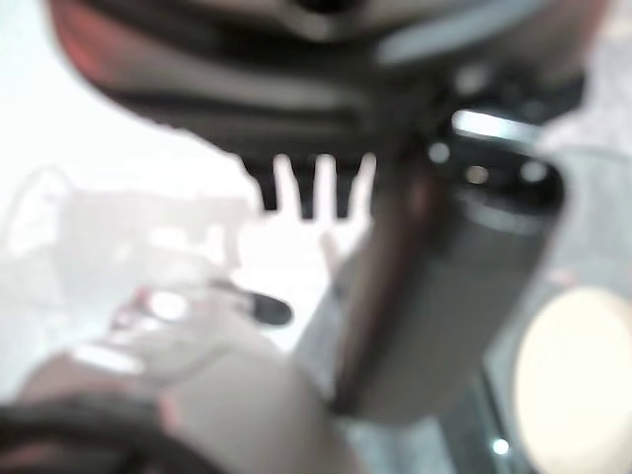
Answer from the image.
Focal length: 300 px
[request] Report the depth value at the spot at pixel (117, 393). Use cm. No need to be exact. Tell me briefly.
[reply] The camera is 7 centimeters from the spot at pixel (117, 393).
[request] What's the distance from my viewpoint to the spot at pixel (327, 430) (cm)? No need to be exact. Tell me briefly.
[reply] The depth is 8 centimeters.
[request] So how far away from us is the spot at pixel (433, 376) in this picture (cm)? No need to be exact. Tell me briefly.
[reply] It's roughly 7 centimeters from the lens.
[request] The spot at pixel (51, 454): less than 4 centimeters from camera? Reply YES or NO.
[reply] NO.
